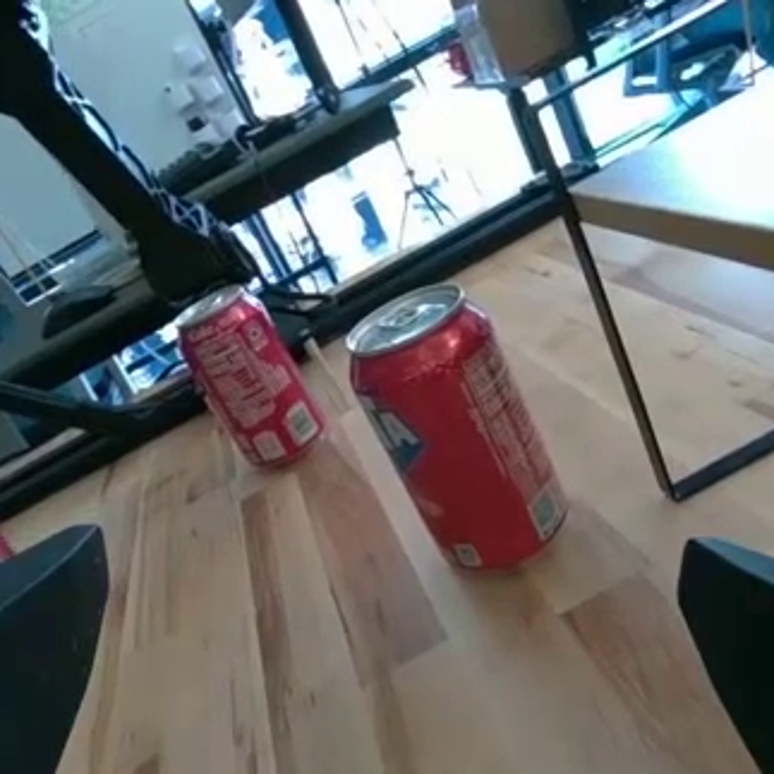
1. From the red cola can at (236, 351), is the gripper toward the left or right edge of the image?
right
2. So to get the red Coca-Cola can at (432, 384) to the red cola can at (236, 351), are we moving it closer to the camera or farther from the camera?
farther
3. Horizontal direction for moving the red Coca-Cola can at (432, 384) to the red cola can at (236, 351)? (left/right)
left
